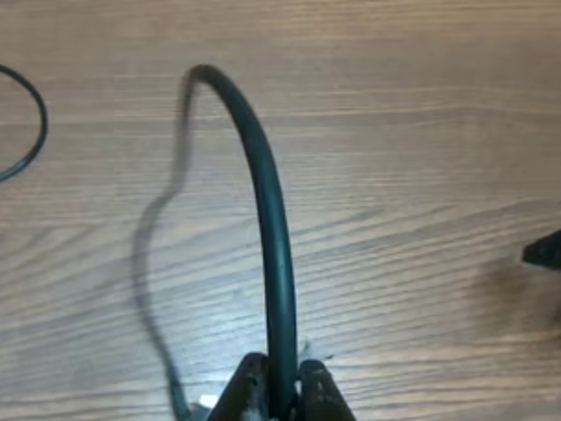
### Find the distance between pixel [447, 337] and the camera. Tell me briefly.
Seen from the camera, pixel [447, 337] lies at a depth of 49.7 cm.

### Find the distance between pixel [354, 89] and the camera. Tell me briefly.
Seen from the camera, pixel [354, 89] lies at a depth of 56.3 cm.

### Find the distance between pixel [8, 331] and the camera. Tell me briefly.
Seen from the camera, pixel [8, 331] lies at a depth of 43.0 cm.

